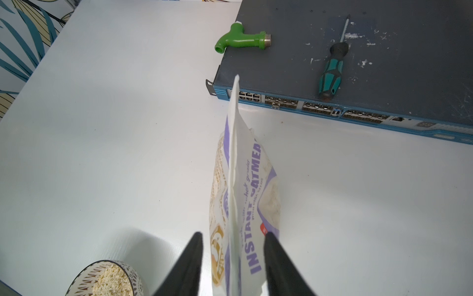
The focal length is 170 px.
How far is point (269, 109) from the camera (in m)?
0.330
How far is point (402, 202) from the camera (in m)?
0.248
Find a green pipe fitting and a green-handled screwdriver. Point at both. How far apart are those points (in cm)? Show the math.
Green pipe fitting: pixel (235, 39), depth ≈ 31.4 cm
Green-handled screwdriver: pixel (330, 79), depth ≈ 24.6 cm
Gap in the image plane ≈ 17.0 cm
Depth gap = 31.4 − 24.6 = 6.8 cm
Distance = √(gap in the image plane² + depth gap²) = √(17.0² + 6.8²) = 18.3 cm
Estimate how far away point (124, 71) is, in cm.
42.8
